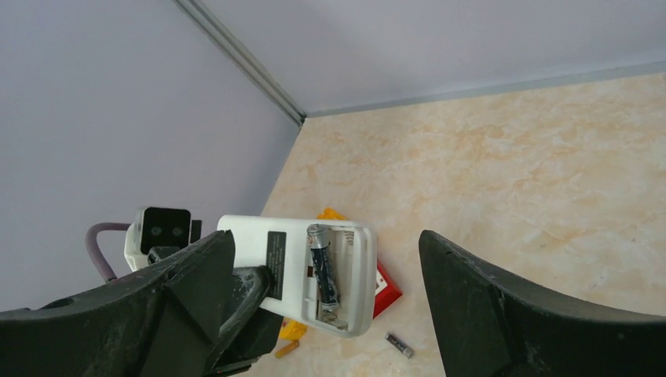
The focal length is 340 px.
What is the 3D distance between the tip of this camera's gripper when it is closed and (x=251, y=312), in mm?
80

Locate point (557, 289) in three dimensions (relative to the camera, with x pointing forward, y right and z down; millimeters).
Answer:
(388, 259, 114)

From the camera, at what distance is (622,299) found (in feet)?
1.155

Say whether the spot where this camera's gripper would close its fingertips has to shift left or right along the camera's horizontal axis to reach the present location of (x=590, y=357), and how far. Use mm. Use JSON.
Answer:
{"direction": "right", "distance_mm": 44}

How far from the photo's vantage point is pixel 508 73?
1.856ft

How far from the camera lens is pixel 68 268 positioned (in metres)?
0.547

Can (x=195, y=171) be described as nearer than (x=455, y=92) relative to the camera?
No

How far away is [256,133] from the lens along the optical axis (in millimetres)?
827

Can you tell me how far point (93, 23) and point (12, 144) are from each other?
23.2cm

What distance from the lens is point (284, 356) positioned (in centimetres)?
54.5

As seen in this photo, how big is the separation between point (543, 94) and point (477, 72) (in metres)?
0.114

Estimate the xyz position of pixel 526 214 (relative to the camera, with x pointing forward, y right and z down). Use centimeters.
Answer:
(45.0, 25.8, 3.1)

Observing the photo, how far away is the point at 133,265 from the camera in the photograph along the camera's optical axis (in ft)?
0.883

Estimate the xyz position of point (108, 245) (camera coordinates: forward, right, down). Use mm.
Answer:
(591, -394, 96)

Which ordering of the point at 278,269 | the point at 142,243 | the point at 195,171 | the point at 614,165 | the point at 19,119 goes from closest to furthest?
the point at 278,269
the point at 142,243
the point at 614,165
the point at 19,119
the point at 195,171

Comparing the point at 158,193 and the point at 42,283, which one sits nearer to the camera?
the point at 42,283

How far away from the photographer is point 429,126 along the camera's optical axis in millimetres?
622

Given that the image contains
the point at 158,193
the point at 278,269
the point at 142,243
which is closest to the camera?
the point at 278,269

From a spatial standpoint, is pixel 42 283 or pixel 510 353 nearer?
pixel 510 353

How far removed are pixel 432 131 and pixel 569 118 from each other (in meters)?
0.207

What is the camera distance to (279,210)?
73.8cm

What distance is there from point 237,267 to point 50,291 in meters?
0.524

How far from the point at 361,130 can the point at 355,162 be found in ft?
0.272

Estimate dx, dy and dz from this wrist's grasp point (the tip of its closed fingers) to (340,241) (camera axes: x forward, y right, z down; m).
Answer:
(0.012, 0.007, 0.004)

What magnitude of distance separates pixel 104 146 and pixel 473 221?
0.615 metres

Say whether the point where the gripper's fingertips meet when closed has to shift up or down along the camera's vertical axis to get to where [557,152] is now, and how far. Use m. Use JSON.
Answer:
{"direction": "up", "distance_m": 0.073}

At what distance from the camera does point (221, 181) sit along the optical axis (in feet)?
2.490
